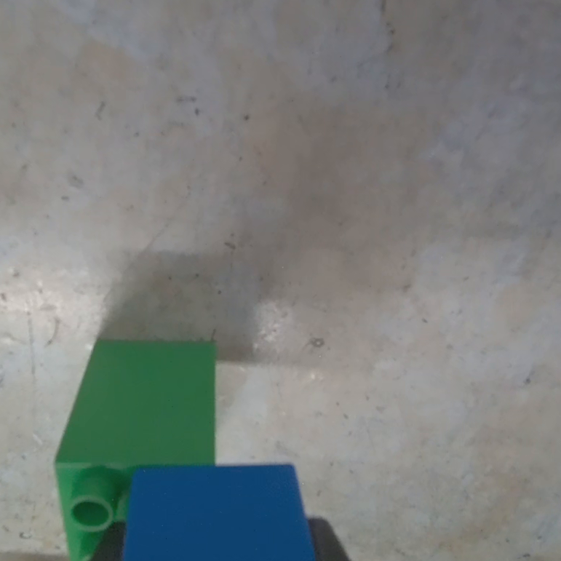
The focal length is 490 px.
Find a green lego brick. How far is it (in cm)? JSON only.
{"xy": [145, 400], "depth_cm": 10.4}
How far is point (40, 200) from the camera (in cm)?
10.3
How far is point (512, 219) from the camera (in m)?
0.107
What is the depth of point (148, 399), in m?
0.104
